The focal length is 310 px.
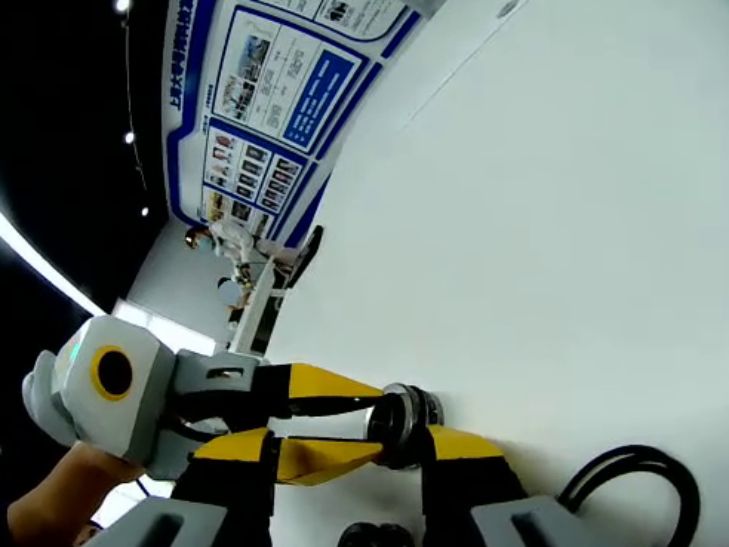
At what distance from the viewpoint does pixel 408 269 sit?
0.227 m

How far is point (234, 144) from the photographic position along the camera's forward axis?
2.729m

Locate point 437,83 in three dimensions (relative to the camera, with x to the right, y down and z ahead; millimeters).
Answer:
(99, -249, 349)

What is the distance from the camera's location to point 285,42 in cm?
176.0

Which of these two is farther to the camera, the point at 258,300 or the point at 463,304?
the point at 258,300

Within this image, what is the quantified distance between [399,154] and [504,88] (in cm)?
19.0

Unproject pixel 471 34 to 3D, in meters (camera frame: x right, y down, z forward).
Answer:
(0.147, -0.318, 0.310)

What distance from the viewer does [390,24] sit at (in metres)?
1.578

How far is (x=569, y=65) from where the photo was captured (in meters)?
0.130

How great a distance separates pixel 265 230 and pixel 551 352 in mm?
4139

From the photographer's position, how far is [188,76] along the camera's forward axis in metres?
2.014

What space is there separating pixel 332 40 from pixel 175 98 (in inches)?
64.52

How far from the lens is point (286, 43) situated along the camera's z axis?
1.768 m

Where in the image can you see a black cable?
(633, 488)

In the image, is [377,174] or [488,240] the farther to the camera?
[377,174]

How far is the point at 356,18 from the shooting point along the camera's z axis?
1562mm

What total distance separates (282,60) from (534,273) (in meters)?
2.492
